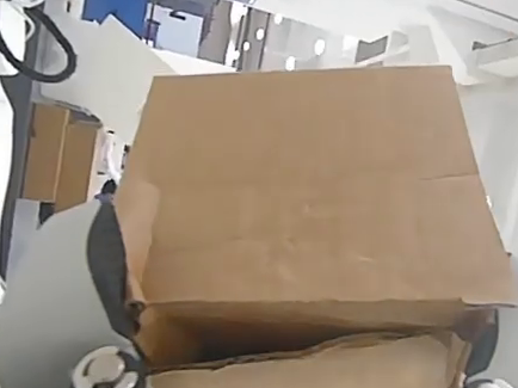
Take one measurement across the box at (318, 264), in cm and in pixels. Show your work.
True span ≈ 7.1 cm
Edges: (130, 276), (505, 253)
Span in the image = sqrt((505 - 130)^2 + (276 - 253)^2) = 376 px
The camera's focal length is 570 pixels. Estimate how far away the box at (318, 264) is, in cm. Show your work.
Distance = focal length * true span / span in the image = 570 * 7.1 / 376 = 10.8 cm
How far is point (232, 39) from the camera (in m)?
8.494
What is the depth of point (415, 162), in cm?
12.4
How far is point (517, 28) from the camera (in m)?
7.142
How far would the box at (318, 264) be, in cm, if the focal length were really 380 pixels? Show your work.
Distance = focal length * true span / span in the image = 380 * 7.1 / 376 = 7.2 cm
